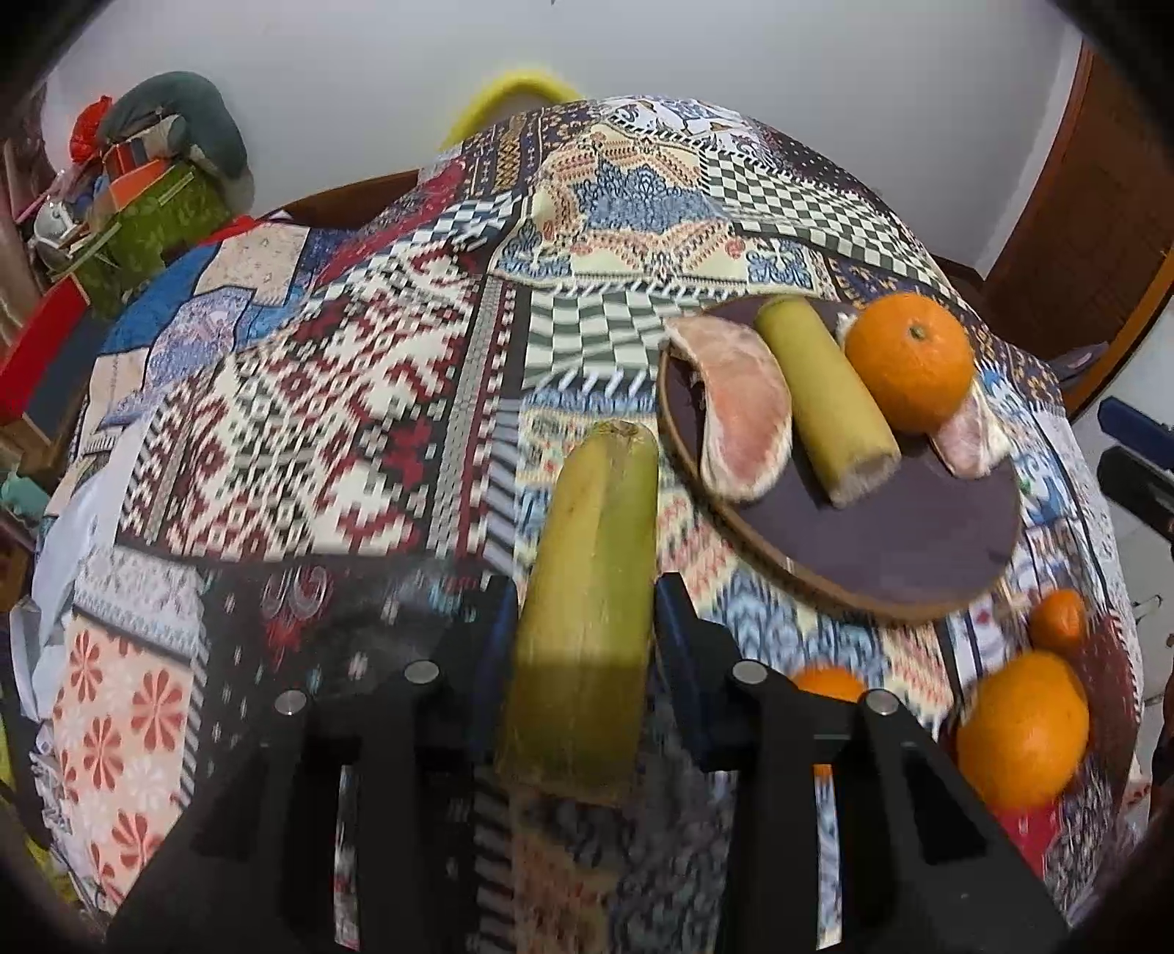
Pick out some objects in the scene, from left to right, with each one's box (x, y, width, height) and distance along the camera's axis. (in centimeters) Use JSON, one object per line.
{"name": "dark brown round plate", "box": [657, 296, 364, 326], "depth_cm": 14.8}
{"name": "peeled pomelo segment", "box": [666, 314, 126, 188], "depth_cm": 14.8}
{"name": "orange fruit", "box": [792, 666, 75, 113], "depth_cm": 10.5}
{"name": "orange fruit", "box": [845, 293, 129, 141], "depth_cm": 14.7}

